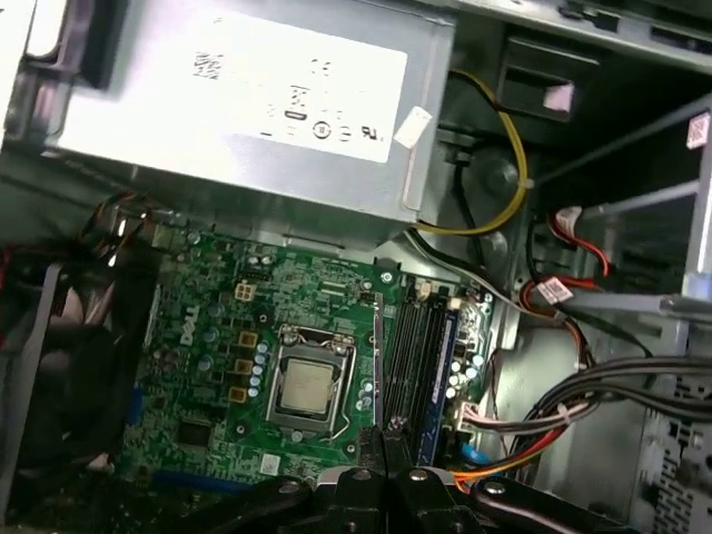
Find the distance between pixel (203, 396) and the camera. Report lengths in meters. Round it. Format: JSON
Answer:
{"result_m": 0.29}
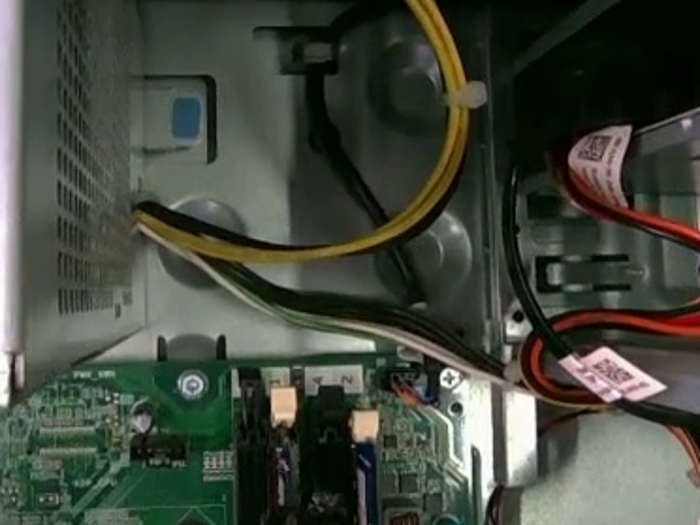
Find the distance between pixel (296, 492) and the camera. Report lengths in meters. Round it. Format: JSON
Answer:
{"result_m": 0.20}
